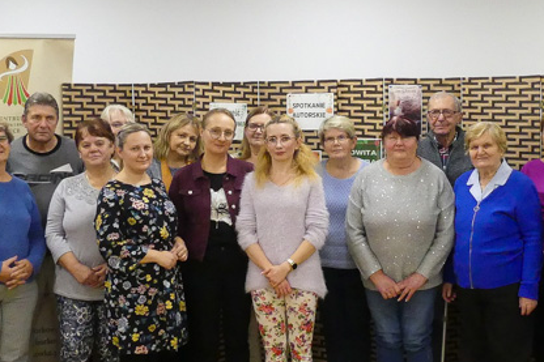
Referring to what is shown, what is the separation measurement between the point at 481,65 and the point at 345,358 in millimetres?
2469

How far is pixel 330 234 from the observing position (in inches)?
176

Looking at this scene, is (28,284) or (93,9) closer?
(28,284)

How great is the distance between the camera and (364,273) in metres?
4.26

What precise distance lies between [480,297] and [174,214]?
59.5 inches

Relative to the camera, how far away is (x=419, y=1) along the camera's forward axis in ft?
19.9

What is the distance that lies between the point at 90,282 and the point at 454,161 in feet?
6.76

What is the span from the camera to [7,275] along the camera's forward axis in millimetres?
3984

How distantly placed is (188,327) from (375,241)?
1023 mm

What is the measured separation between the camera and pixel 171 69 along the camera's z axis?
6276 mm

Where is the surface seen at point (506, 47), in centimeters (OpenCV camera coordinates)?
(164, -93, 601)

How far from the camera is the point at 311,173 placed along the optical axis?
416 cm

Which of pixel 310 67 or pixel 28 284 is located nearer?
pixel 28 284

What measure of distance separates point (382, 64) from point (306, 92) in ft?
2.55

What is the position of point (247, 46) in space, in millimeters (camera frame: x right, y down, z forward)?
(-171, -964, 6233)

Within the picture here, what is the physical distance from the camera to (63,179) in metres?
4.30

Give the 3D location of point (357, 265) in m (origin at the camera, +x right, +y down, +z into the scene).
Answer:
(0.43, 0.43, 4.32)

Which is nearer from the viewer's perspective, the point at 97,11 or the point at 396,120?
the point at 396,120

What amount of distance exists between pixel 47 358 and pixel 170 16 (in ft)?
8.91

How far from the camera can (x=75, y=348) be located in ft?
13.8

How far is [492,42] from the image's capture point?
19.8ft
